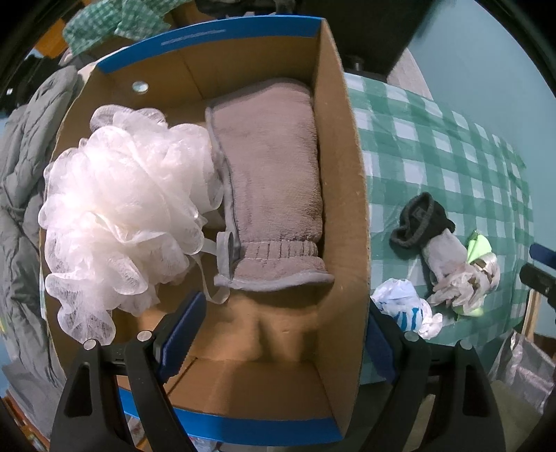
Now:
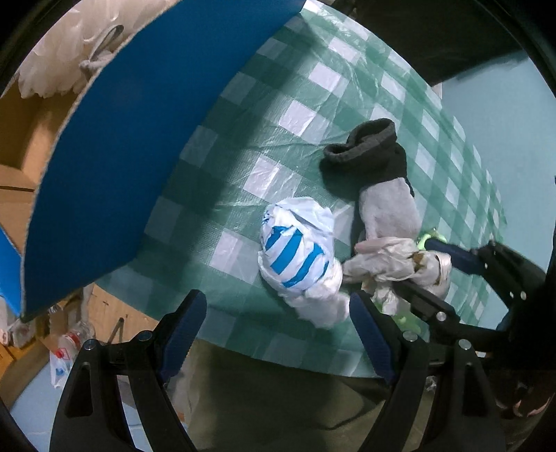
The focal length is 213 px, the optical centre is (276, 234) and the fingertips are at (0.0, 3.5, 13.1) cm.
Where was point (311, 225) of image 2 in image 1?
[403, 298]
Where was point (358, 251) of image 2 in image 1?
[436, 290]
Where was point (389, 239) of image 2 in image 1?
[452, 277]
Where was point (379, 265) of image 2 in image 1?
[452, 293]
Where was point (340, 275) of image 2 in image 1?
[429, 307]
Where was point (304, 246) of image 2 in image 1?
[408, 317]
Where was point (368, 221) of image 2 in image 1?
[435, 270]
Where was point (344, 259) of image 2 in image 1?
[425, 293]
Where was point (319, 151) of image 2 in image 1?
[386, 235]
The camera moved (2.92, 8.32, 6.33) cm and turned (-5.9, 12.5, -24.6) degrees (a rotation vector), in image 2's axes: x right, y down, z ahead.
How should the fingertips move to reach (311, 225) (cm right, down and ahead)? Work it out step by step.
In image 1: (403, 298)
Lens distortion: too large to triangulate
Estimated depth ≈ 12.5 cm
Right of the camera = (x − centre x) × depth / focal length = (311 − 276) × 12.5 / 213 = 2.1 cm
Down from the camera = (y − centre y) × depth / focal length = (225 − 234) × 12.5 / 213 = -0.5 cm
Offset = (right, down, depth) − fingertips = (2.1, -0.5, 12.5) − (0.0, 3.5, 13.1) = (2.1, -4.0, -0.6) cm
Between the fingers? no
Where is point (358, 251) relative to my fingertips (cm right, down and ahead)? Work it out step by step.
In image 1: (436, 290)
Lens distortion: too large to triangulate
Estimated depth ≈ 14.2 cm
Right of the camera ≈ 5.8 cm
Down from the camera ≈ 1.2 cm
Offset = (right, down, depth) − fingertips = (5.8, 1.2, 14.2) − (0.0, 3.5, 13.1) = (5.8, -2.3, 1.1) cm
Between the fingers? no
